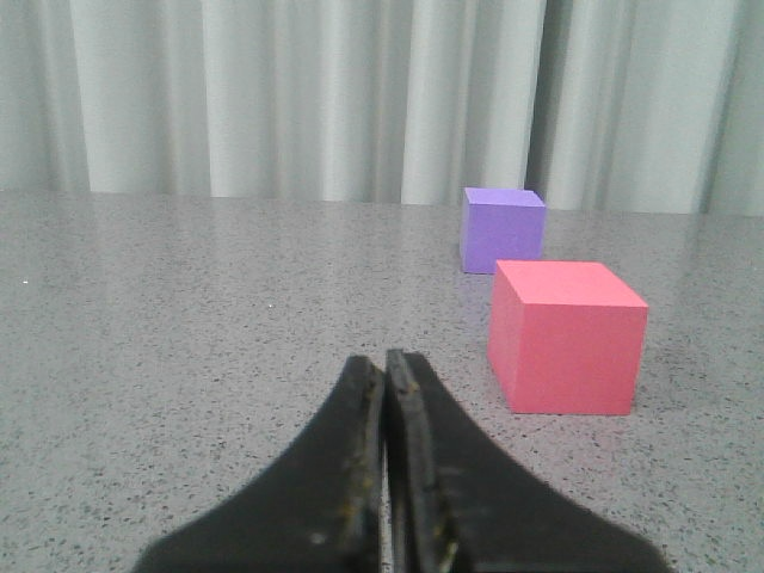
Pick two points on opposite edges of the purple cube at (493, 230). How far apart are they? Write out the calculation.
Actual size: about 6.3 cm
Edge pixels: (462, 229), (542, 233)
Size in the image = sqrt((542 - 462)^2 + (233 - 229)^2) = 80 px
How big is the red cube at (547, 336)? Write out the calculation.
Actual size: about 8.0 cm
Edge pixels: (490, 335), (643, 339)
Size in the image = sqrt((643 - 490)^2 + (339 - 335)^2) = 153 px
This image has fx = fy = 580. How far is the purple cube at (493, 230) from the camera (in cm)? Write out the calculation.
Depth = focal length * actual size / size in the image = 580 * 6.3 / 80 = 45.7 cm
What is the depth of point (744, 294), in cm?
45.4
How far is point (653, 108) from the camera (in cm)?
68.8
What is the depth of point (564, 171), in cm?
69.5
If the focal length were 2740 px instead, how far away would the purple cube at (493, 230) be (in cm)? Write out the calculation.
Depth = focal length * actual size / size in the image = 2740 * 6.3 / 80 = 215.8 cm
